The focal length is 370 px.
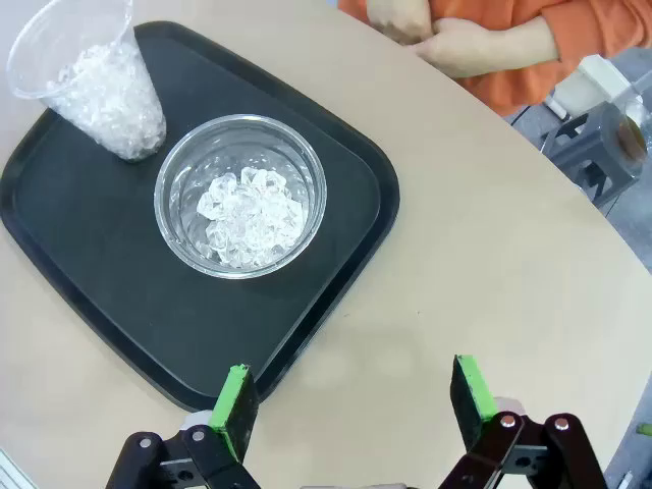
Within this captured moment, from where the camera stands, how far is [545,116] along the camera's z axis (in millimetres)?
1206

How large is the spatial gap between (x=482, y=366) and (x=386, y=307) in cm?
9.5

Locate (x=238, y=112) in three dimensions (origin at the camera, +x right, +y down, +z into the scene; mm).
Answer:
(-71, -129, 311)

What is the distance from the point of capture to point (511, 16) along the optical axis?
30.1 cm

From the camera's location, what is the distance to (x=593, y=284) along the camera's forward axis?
0.283 metres

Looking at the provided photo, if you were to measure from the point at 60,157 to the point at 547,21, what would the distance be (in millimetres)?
529

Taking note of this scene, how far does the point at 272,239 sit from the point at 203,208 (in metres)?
0.062

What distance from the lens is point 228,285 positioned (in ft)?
0.941

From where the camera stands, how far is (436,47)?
1.093ft

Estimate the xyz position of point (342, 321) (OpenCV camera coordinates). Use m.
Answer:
(0.019, 0.050, 0.283)

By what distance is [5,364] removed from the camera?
280 mm

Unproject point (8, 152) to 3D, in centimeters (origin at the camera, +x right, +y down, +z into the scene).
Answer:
(-37.3, -12.6, 32.2)

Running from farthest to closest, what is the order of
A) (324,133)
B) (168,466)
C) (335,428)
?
(324,133) > (335,428) > (168,466)

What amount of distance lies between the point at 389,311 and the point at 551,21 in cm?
34.2

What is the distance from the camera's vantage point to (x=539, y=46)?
0.994 ft

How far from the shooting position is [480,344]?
0.907 feet

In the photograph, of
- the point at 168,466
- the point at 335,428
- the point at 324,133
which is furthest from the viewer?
the point at 324,133

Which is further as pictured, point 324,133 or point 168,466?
point 324,133

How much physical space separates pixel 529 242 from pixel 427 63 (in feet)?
0.643

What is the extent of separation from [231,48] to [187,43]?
0.162ft

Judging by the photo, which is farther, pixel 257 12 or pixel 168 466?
pixel 257 12

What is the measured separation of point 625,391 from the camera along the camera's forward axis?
264 millimetres
